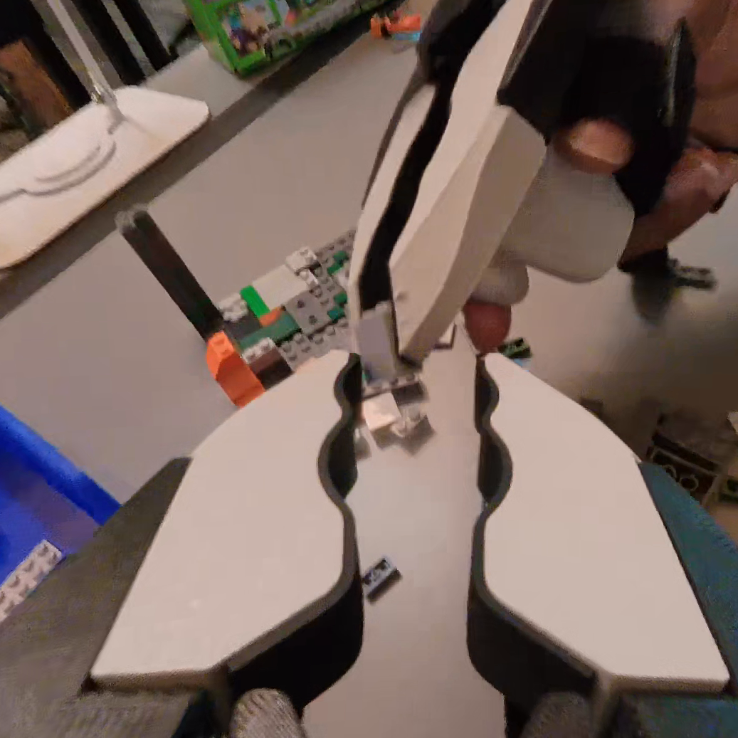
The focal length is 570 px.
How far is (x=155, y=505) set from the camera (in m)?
0.09

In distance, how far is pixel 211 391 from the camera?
31.6cm

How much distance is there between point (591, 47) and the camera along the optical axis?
0.441ft

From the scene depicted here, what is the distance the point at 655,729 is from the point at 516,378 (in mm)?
69

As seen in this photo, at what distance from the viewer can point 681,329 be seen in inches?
9.86

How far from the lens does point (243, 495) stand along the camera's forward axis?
0.285ft

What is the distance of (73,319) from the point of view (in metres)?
0.40

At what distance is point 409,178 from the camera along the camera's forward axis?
16.3 cm

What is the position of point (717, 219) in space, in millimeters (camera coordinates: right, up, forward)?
(180, 76, 284)

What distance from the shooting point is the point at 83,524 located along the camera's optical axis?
0.931 ft

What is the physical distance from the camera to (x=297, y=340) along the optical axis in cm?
31.4

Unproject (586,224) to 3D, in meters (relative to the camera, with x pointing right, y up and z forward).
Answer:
(0.056, 0.036, 0.143)

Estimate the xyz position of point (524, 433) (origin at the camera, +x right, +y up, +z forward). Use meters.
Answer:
(0.028, -0.012, 0.097)
